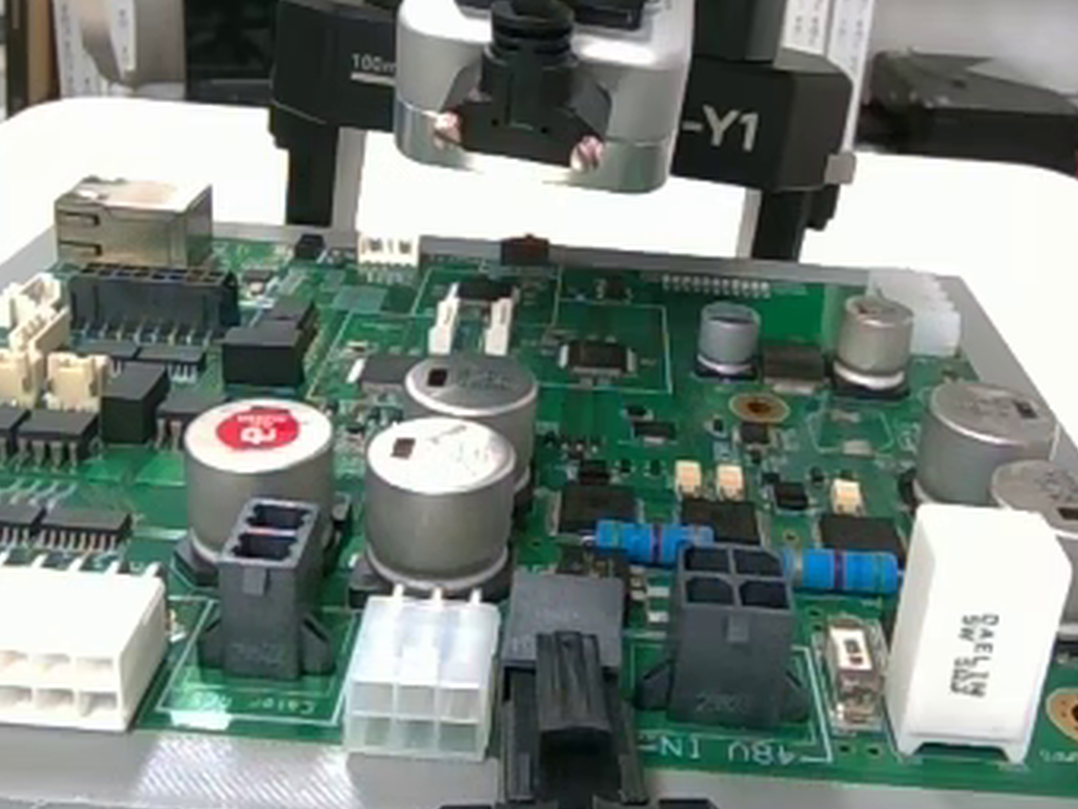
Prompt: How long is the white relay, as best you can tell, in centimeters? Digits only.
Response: 2.5

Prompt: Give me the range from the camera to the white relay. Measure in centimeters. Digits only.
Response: 12.4

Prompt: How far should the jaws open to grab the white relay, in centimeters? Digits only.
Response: 1.6

